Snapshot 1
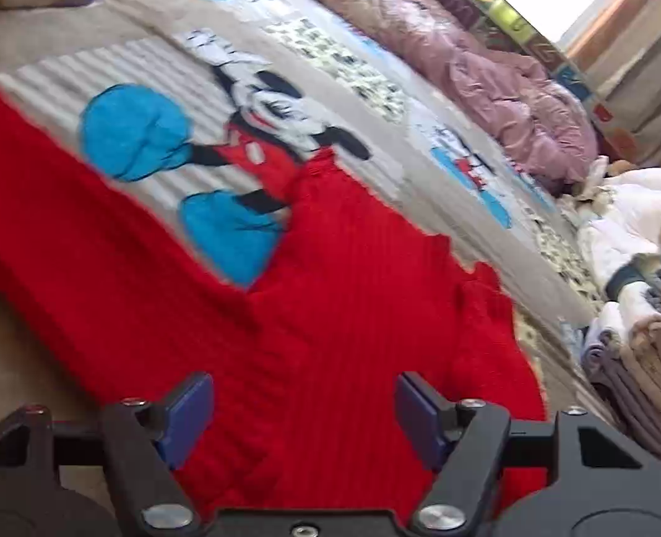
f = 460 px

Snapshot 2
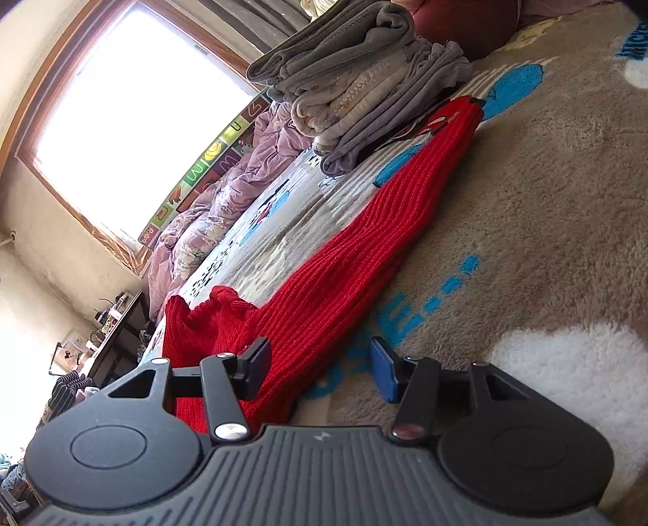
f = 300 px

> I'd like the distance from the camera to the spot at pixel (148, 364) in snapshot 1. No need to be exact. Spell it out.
Seven inches
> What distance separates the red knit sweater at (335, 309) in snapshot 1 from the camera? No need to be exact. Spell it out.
Ten inches
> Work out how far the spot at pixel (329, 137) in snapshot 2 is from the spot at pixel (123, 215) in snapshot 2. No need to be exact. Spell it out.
Seventy-seven inches
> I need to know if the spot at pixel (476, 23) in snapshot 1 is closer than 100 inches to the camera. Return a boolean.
True
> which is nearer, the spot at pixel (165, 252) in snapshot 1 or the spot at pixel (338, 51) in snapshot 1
The spot at pixel (165, 252) in snapshot 1
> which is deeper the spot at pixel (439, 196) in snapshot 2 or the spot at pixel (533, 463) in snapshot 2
The spot at pixel (439, 196) in snapshot 2
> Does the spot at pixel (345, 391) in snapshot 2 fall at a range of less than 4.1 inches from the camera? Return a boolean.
False
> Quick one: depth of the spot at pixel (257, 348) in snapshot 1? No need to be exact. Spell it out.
Eight inches
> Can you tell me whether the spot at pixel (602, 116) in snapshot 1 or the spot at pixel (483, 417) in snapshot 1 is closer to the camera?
The spot at pixel (483, 417) in snapshot 1
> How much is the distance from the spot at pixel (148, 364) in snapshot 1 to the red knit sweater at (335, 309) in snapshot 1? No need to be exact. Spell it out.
Four inches
